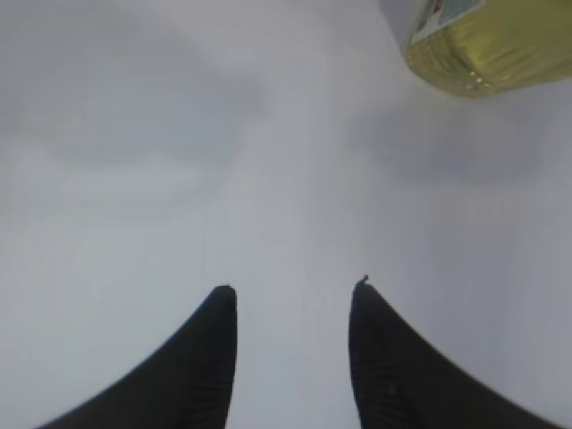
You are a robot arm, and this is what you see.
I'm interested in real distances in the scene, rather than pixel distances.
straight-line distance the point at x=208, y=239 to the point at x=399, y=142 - 13 cm
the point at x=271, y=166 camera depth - 26 cm
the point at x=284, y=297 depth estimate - 27 cm
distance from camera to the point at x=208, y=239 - 27 cm
